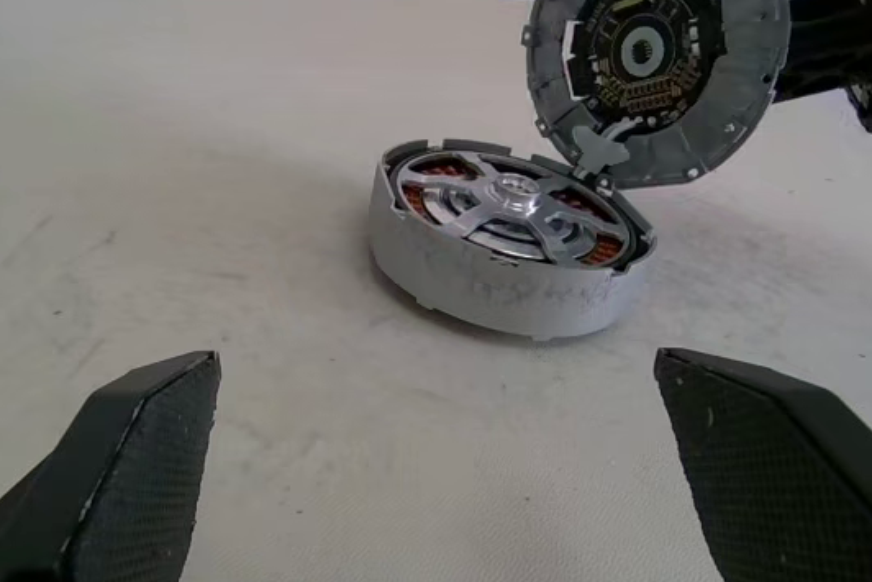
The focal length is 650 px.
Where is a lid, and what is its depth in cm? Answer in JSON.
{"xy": [656, 35], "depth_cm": 20.2}
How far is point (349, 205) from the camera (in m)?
0.255
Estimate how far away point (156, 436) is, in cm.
7.7
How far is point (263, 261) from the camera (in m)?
0.213
